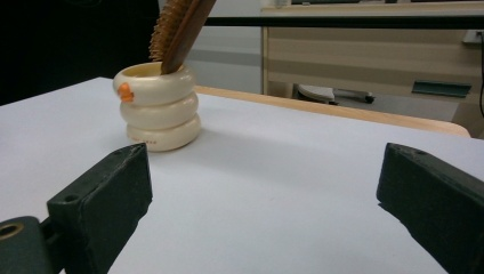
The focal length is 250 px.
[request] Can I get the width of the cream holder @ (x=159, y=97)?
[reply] 10 cm
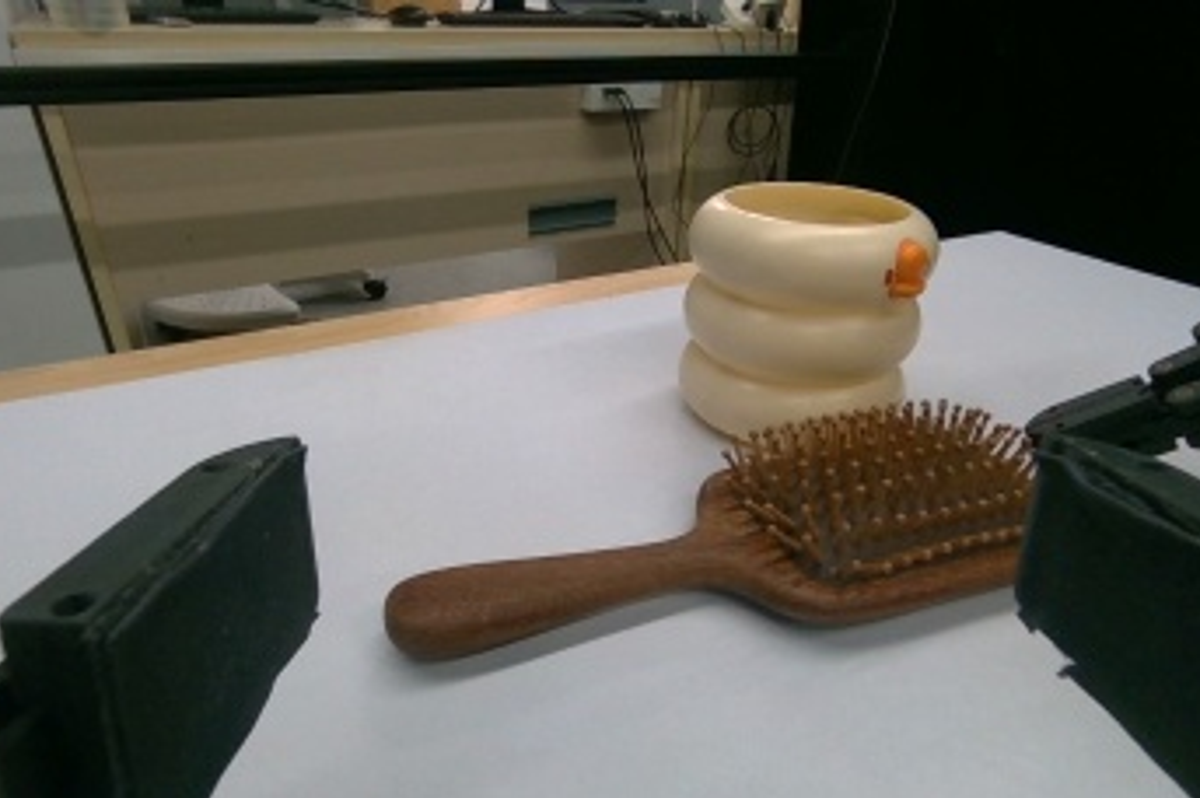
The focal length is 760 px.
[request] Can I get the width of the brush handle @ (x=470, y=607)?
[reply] 2 cm
